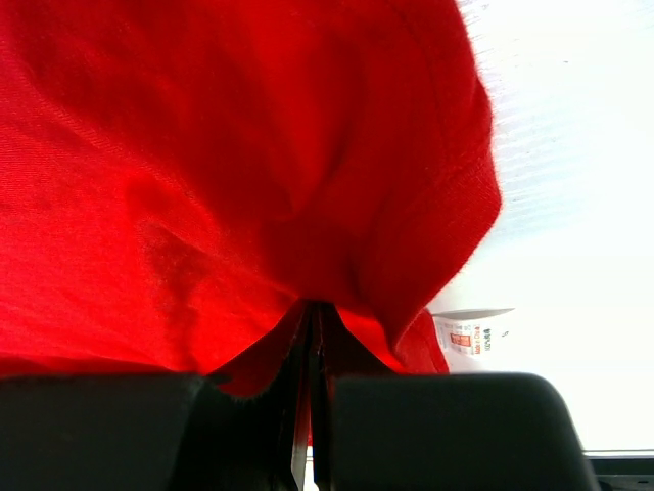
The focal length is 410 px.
Q1. which is nearer, the white care label near (468,329) or the spot at (112,110)
A1. spot at (112,110)

Q2. which is nearer, the spot at (45,191) or the spot at (374,81)
A2. spot at (374,81)

Q3. which is nearer, the spot at (577,281) or the spot at (193,83)
A3. spot at (193,83)

